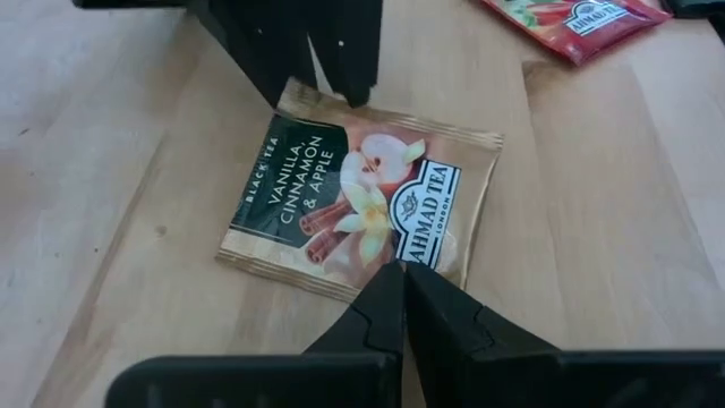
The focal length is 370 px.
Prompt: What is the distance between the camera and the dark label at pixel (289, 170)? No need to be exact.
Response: Its depth is about 13 cm.

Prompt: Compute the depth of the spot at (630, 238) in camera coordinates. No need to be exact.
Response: 12 cm, roughly.

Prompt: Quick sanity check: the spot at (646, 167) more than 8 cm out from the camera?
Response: yes

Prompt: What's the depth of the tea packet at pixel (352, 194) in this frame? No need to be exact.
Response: The tea packet at pixel (352, 194) sits about 12 cm away.

